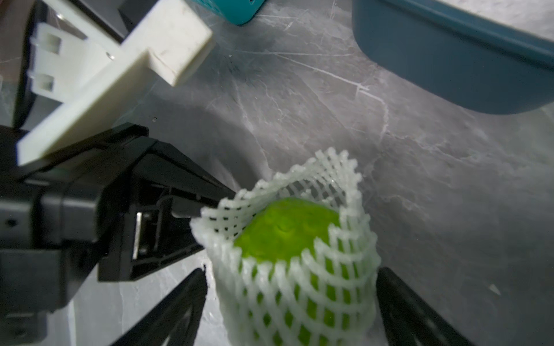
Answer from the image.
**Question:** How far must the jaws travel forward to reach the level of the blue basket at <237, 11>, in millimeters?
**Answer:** About 152 mm, forward only.

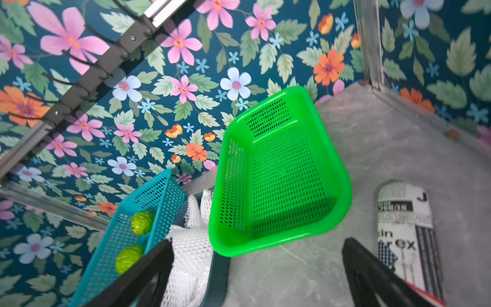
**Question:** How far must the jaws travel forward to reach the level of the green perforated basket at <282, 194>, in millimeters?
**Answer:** About 253 mm, forward only.

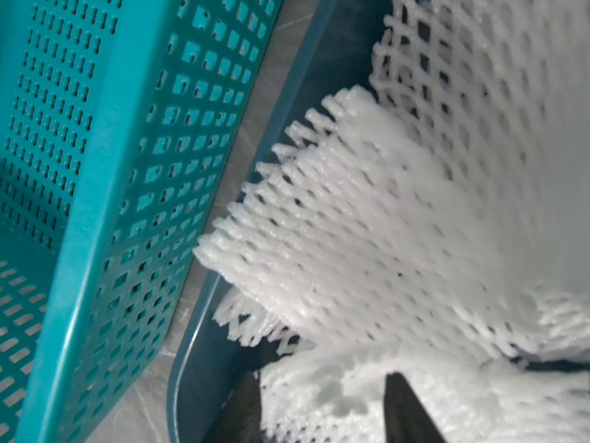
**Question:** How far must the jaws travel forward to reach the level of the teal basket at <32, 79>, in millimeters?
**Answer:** About 191 mm, forward only.

